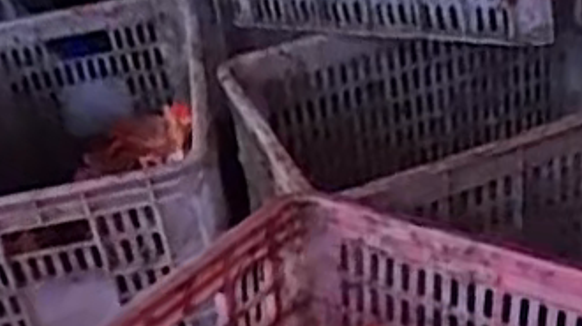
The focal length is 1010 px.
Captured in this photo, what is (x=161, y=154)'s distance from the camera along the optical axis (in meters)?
1.38

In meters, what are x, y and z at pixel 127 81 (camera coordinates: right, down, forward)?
(-0.251, -0.125, 1.575)

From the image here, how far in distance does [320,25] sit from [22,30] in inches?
20.16

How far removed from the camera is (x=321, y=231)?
95.0 cm

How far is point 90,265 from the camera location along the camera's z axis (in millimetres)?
1093

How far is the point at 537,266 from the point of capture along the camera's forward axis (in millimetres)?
811

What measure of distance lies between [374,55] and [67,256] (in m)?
0.47

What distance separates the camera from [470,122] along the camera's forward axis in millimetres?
1432

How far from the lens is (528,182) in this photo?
1021 millimetres

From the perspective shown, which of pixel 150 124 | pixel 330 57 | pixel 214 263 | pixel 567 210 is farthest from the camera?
pixel 150 124

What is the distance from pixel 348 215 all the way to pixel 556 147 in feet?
0.77

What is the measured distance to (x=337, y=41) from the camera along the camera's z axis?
126.4 cm

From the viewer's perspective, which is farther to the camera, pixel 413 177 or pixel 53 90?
pixel 53 90

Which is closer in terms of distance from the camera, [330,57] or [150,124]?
[330,57]

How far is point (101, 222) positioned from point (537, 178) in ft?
1.48

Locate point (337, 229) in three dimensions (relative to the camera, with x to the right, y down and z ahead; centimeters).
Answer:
(4.3, 6.2, 93.0)

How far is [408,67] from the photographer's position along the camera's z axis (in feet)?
4.34

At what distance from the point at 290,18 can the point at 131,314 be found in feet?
2.01

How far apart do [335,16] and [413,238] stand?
43.9 cm

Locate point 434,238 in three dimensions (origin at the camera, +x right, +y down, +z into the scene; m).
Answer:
(0.123, 0.065, 0.865)

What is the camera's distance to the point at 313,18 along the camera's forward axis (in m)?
1.28

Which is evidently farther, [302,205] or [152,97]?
[152,97]

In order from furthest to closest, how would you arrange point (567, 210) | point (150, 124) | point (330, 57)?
point (150, 124) > point (330, 57) > point (567, 210)
